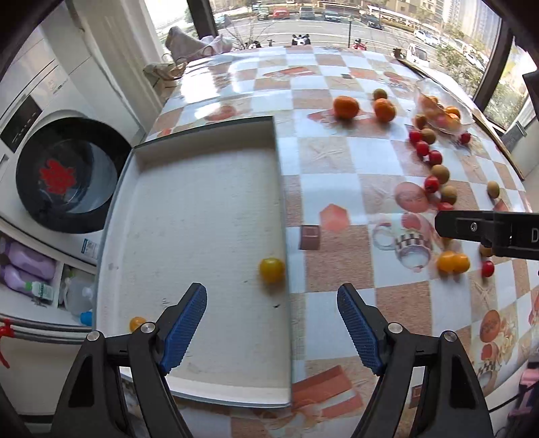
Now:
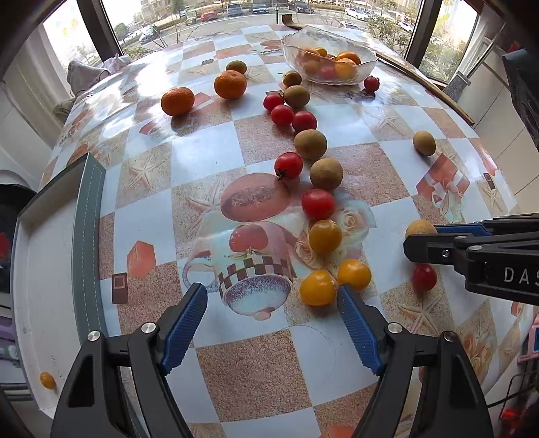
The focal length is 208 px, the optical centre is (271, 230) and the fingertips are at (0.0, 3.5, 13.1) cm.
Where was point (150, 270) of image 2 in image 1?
[344, 227]
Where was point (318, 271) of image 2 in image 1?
[447, 248]
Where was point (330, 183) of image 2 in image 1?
[452, 201]
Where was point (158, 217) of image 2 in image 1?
[348, 191]
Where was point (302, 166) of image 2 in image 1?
[438, 187]
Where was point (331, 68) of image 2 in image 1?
[444, 119]
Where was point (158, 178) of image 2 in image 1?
[342, 162]
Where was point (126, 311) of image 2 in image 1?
[315, 256]
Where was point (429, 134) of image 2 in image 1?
[497, 184]
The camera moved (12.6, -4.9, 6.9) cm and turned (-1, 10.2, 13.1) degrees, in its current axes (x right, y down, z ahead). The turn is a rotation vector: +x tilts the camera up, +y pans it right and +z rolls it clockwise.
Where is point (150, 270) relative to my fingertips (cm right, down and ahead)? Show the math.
Same point in image 1: (344, 227)
Lens distortion: too large to triangulate
Estimated depth ≈ 13.7 cm
Right of the camera ≈ -9.3 cm
Down from the camera ≈ 3.1 cm
From the fingertips = (right, down, depth) - fingertips = (-9.3, 3.1, 13.7) - (0.0, 3.5, 13.1) = (-9.3, -0.4, 0.6) cm
Would closing now pinch that exact spot? no
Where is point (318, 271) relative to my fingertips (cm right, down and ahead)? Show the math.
Same point in image 1: (447, 248)
Lens distortion: too large to triangulate
Estimated depth ≈ 12.5 cm
Right of the camera = (x - centre x) · depth / focal length = (318 - 271) · 12.5 / 208 = 2.8 cm
Down from the camera = (y - centre y) · depth / focal length = (271 - 230) · 12.5 / 208 = 2.5 cm
From the fingertips = (right, down, depth) - fingertips = (2.8, 2.5, 12.5) - (0.0, 3.5, 13.1) = (2.8, -1.0, -0.6) cm
Would closing now pinch that exact spot? maybe
